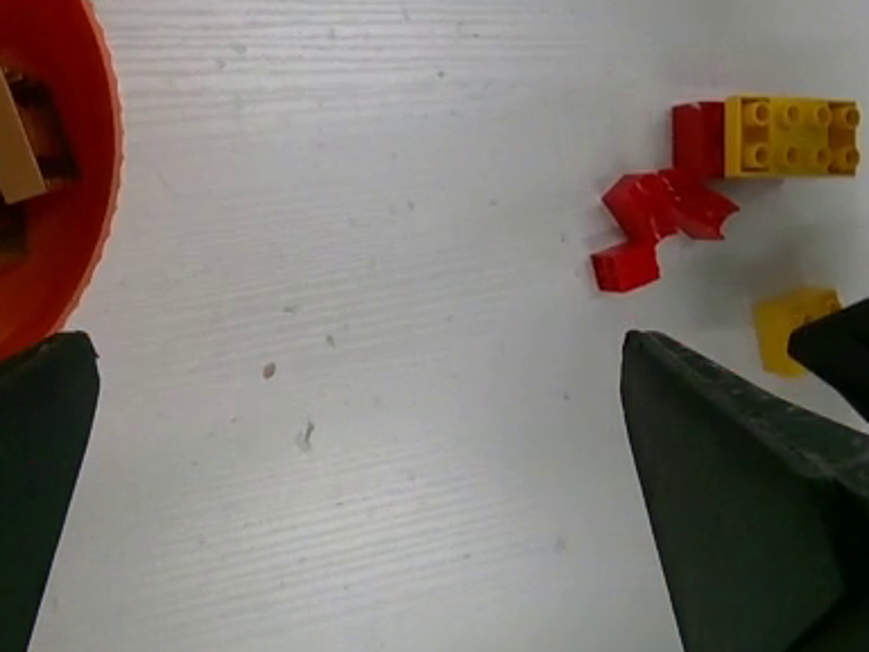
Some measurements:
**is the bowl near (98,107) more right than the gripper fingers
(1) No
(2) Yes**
(1)

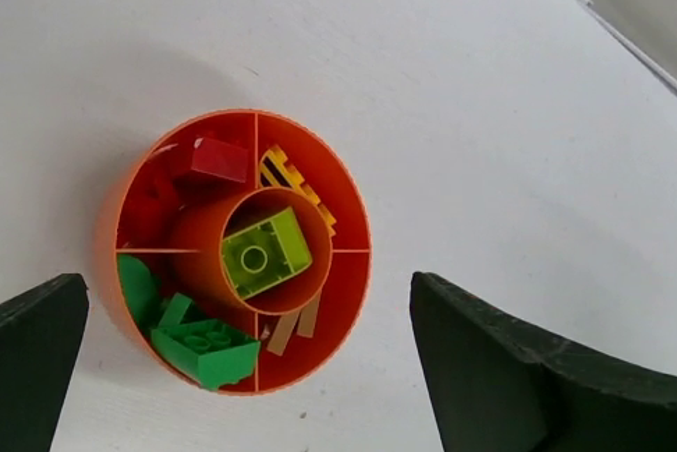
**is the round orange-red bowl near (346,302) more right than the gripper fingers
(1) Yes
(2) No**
(1)

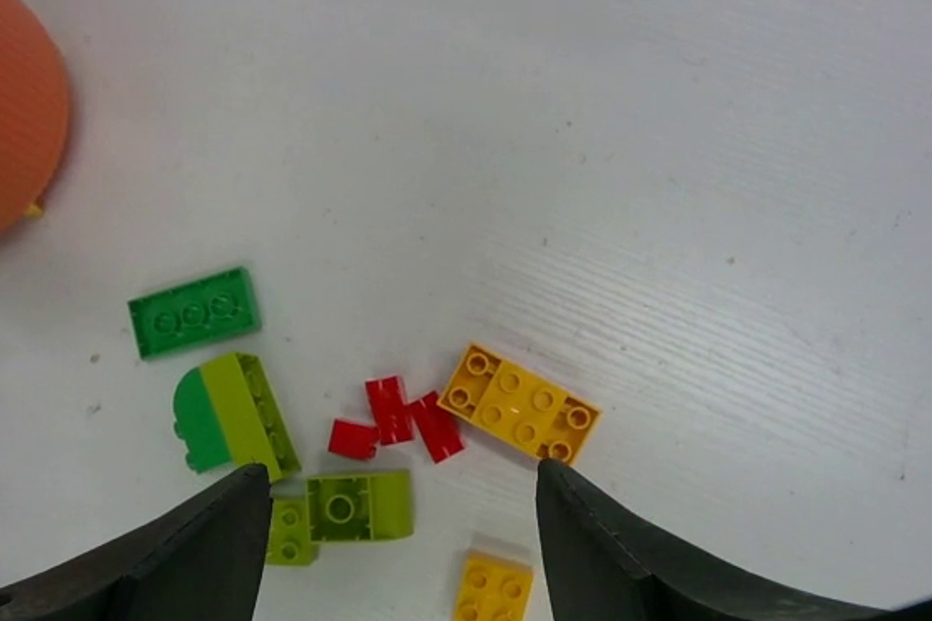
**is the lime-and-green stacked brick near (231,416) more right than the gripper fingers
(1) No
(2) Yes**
(1)

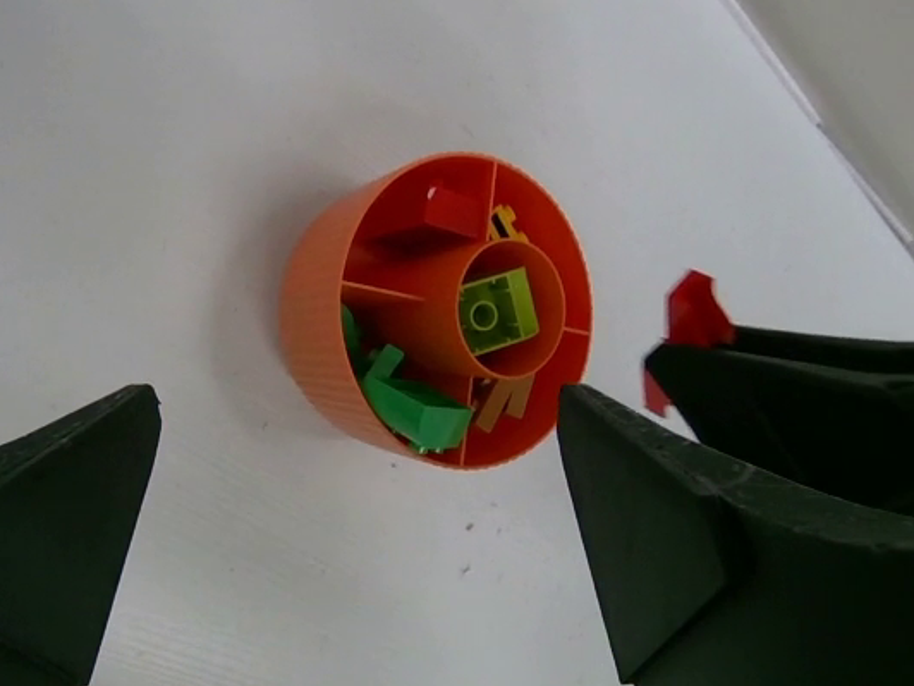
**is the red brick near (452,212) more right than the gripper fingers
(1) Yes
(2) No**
(1)

